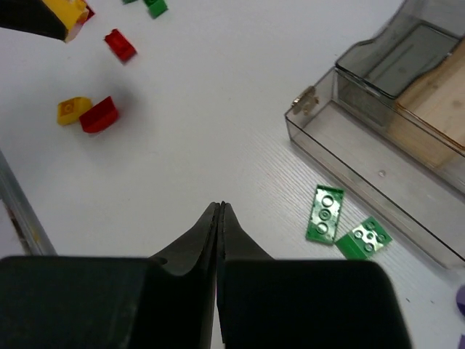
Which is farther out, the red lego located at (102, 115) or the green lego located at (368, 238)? The red lego.
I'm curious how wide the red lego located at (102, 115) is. Approx. 3.7cm.
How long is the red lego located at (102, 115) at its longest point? Approx. 6.3cm.
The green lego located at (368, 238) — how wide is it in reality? Approx. 3.1cm.
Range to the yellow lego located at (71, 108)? Approx. 47.3cm.
